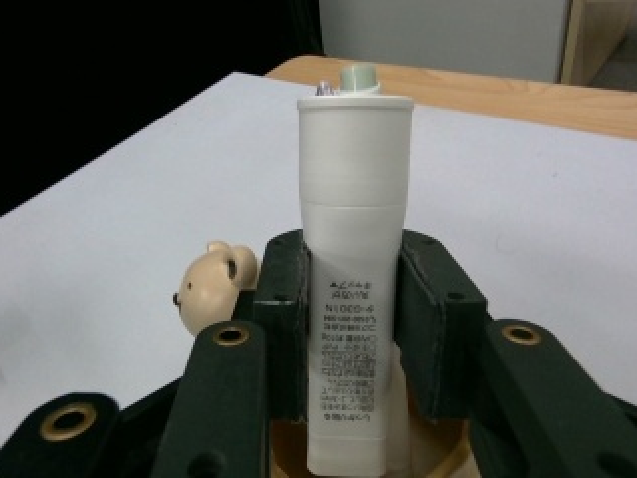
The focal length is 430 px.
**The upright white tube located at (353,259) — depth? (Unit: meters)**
0.087 meters

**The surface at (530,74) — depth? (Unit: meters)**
1.270 meters

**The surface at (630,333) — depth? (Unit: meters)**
0.178 meters

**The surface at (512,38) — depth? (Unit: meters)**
1.234 meters

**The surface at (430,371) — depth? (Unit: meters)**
0.075 meters

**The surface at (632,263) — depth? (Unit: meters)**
0.201 meters

